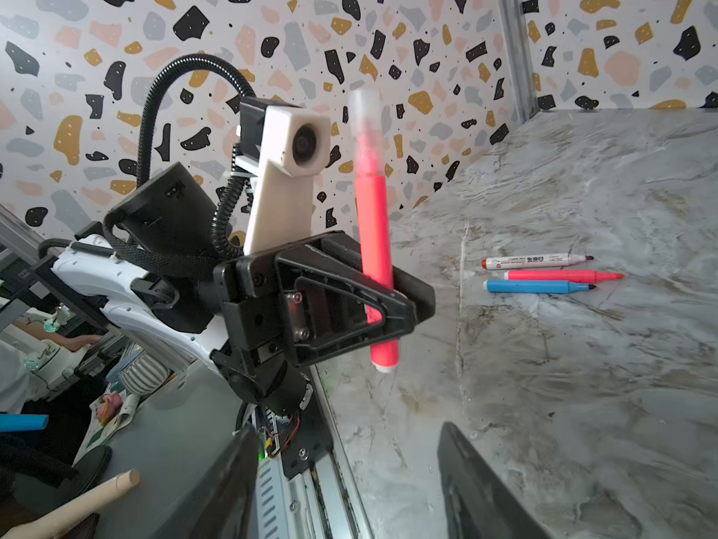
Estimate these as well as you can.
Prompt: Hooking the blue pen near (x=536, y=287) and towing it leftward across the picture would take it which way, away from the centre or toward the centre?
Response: Toward the centre

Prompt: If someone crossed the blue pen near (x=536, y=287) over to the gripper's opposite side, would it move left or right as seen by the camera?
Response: Left

